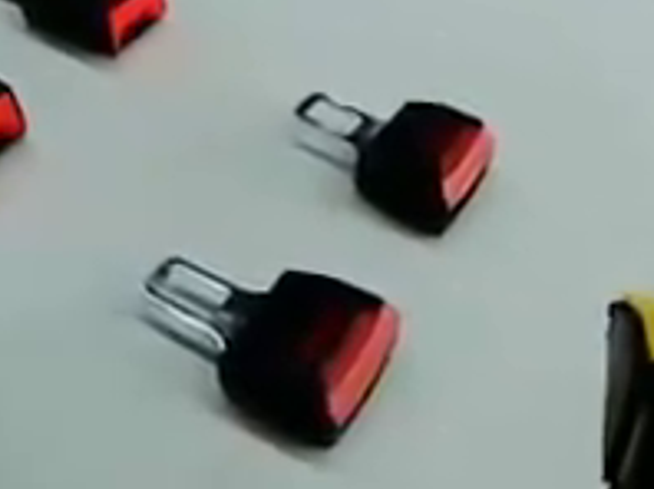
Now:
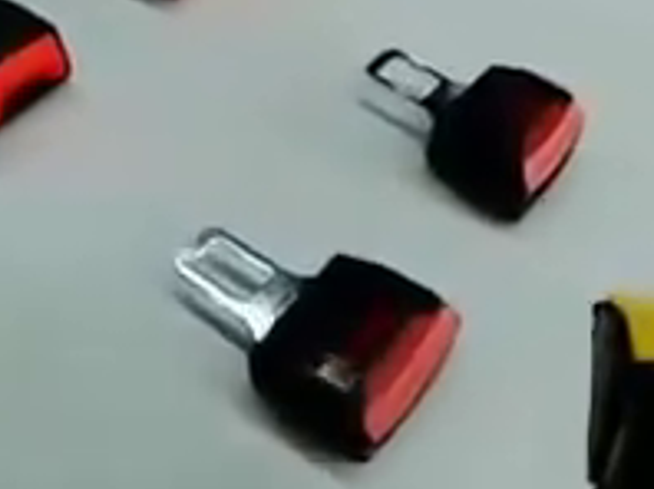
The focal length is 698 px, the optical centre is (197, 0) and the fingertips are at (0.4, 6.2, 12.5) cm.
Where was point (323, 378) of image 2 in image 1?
[285, 375]
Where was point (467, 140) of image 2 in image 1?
[390, 167]
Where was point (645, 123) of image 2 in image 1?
[553, 147]
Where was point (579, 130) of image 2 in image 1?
[491, 151]
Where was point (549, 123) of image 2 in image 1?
[463, 147]
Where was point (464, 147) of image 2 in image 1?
[387, 173]
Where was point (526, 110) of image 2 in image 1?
[441, 138]
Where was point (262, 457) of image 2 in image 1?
[229, 454]
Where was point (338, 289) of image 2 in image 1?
[289, 301]
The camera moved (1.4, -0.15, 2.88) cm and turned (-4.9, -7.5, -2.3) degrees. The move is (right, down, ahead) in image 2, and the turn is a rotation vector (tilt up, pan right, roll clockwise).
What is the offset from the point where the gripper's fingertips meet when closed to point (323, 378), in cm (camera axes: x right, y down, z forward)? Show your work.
Match in image 1: (285, 375)
Lens distortion: significant, but it mostly cancels in the depth
Without the rotation = (285, 375) rotated by (4.9, 7.5, 2.3) degrees = (360, 314)
Shift in y = 314 − 378 = -64 px
Pixels from centre = 314 − 0 = 314 px
Depth = (focal length × move down − pixels from centre × move ahead) / shift = (698 × (-0.15) − 314 × 2.88) / (-64) = (-104.7 − 904.32) / (-64) = -1009.02 / (-64) = 15.8 cm
Right of the camera ≈ 3.2 cm
Down from the camera ≈ 9.7 cm
Offset = (right, down, depth) − fingertips = (3.2, 9.7, 15.8) − (0.4, 6.2, 12.5) = (2.8, 3.5, 3.3) cm
Between the fingers? no
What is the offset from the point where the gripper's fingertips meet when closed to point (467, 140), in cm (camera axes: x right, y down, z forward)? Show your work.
Match in image 1: (390, 167)
Lens distortion: significant, but it mostly cancels in the depth
Without the rotation = (390, 167) rotated by (4.9, 7.5, 2.3) degrees = (482, 121)
Shift in y = 121 − 140 = -19 px
Pixels from centre = 121 − 0 = 121 px
Depth = (focal length × move down − pixels from centre × move ahead) / shift = (698 × (-0.15) − 121 × 2.88) / (-19) = (-104.7 − 348.48) / (-19) = -453.18 / (-19) = 23.9 cm
Right of the camera ≈ 9.9 cm
Down from the camera ≈ 5.1 cm
Offset = (right, down, depth) − fingertips = (9.9, 5.1, 23.9) − (0.4, 6.2, 12.5) = (9.5, -1.1, 11.4) cm
Between the fingers? no
